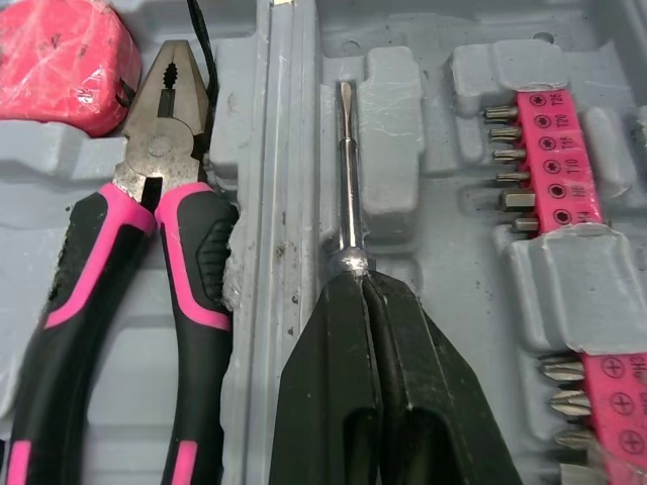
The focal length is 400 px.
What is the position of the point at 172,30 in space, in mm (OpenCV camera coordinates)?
(-61, -85, 158)

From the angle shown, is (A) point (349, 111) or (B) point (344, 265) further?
(A) point (349, 111)

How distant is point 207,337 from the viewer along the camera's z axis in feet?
0.341

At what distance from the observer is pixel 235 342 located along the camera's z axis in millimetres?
105

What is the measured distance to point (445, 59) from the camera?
0.144 m

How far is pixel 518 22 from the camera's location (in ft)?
0.485

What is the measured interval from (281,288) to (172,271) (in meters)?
0.030

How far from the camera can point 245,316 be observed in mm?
106

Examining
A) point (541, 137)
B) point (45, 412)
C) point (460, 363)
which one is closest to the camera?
point (460, 363)

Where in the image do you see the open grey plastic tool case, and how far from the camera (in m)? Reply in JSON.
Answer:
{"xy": [455, 287], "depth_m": 0.113}

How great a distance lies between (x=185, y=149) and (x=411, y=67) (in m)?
0.078

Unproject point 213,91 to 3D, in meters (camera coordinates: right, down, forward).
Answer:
(-0.038, -0.052, 0.137)

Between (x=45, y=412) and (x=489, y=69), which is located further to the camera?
(x=489, y=69)

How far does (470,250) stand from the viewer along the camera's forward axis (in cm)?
11.6

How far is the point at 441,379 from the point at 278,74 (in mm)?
111

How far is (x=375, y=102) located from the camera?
0.127 metres

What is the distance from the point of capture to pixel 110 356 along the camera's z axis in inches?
4.31

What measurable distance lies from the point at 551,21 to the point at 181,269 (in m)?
0.157
